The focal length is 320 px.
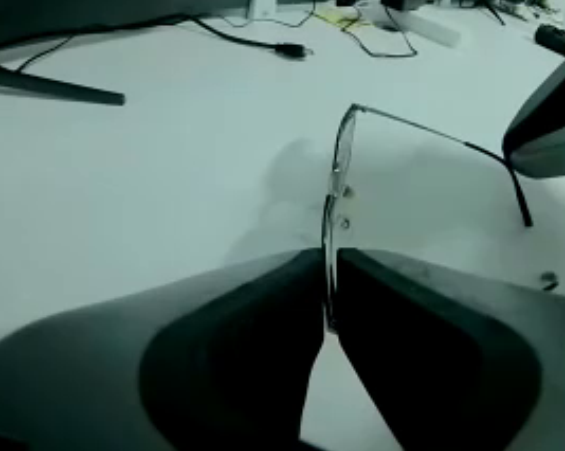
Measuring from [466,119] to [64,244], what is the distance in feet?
1.172

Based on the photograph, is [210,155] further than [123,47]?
No

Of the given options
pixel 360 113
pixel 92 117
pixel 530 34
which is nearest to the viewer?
pixel 92 117

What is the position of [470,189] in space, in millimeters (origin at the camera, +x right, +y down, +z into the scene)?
(147, -20, 229)

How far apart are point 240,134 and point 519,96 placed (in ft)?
1.261

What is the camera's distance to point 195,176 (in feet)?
0.700

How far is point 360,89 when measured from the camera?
12.10 inches

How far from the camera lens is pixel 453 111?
300mm

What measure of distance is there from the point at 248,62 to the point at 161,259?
239 mm

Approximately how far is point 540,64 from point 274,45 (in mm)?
554

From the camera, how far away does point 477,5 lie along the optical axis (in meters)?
0.771

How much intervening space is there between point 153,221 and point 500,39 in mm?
774

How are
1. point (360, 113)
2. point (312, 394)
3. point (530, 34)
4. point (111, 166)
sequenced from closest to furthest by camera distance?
point (312, 394)
point (111, 166)
point (360, 113)
point (530, 34)

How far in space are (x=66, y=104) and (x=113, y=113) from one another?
4.5cm

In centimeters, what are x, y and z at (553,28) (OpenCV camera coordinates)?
(68.9, -43.9, 52.3)

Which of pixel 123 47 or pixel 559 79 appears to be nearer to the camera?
pixel 559 79

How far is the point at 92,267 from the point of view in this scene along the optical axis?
169 mm

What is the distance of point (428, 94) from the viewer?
319mm

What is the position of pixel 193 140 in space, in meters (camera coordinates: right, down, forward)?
(-0.068, -0.060, 0.234)

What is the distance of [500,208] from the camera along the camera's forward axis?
21.7 centimetres

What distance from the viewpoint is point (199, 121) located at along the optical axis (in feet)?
0.812

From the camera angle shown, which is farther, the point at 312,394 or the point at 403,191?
the point at 403,191

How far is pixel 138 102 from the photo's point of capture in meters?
0.251
